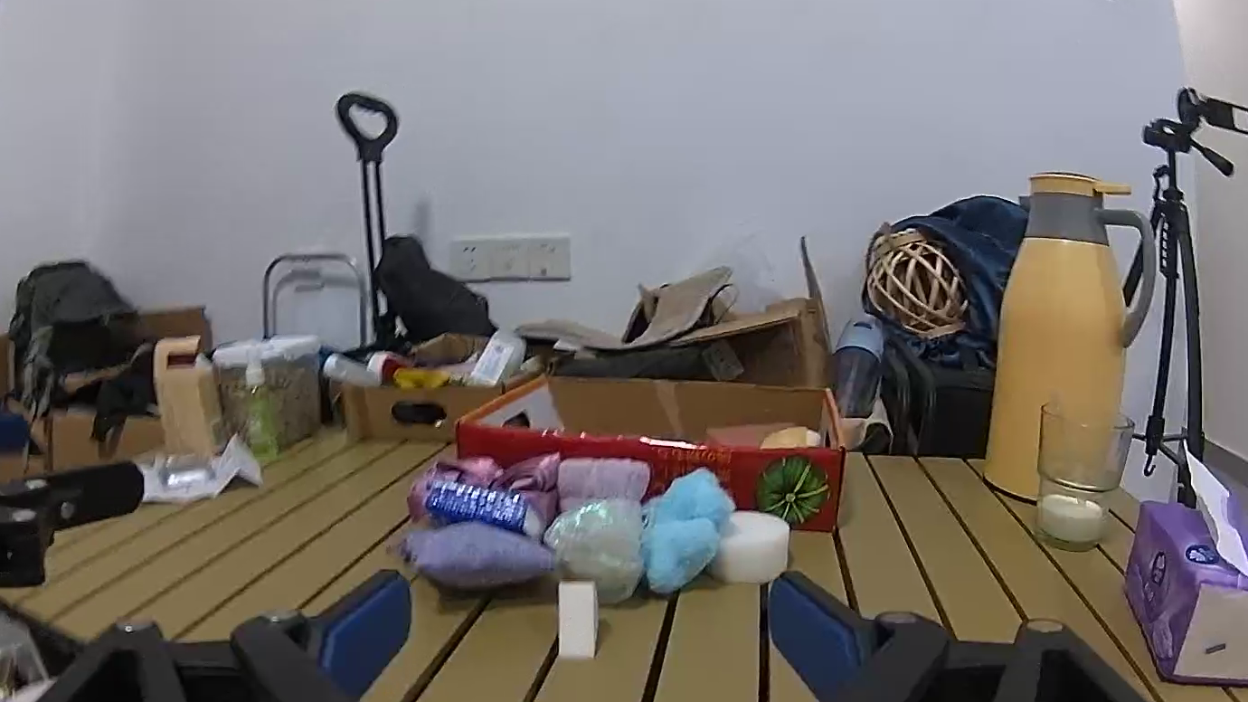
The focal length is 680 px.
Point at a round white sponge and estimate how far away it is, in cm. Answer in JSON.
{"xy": [750, 545], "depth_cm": 43.1}
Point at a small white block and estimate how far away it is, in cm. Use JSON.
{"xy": [578, 620], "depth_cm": 36.7}
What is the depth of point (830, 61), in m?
1.085
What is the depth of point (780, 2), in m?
1.073
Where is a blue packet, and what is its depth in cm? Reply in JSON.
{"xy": [476, 504], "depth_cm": 44.8}
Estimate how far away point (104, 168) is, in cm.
147.5
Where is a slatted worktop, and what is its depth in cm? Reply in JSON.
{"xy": [890, 565], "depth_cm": 44.4}
